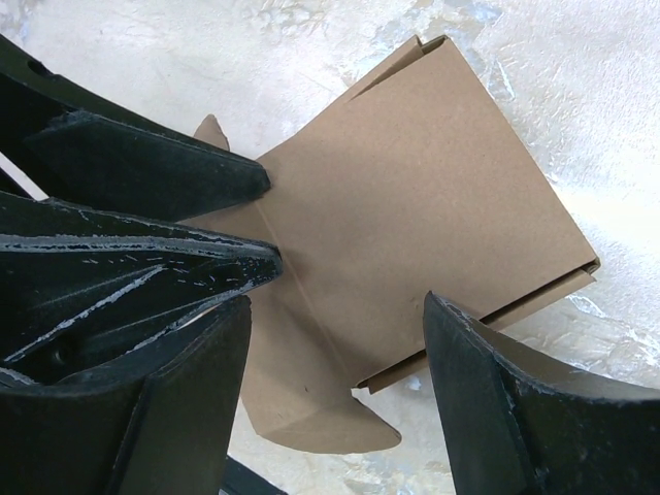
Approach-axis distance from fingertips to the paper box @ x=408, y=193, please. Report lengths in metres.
The approach-axis offset between the TCP and the paper box @ x=408, y=193 is 0.037 m.
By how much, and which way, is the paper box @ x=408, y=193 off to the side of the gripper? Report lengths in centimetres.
The horizontal offset in the image from the tool tip to the paper box @ x=408, y=193 is 2.9 cm to the right.
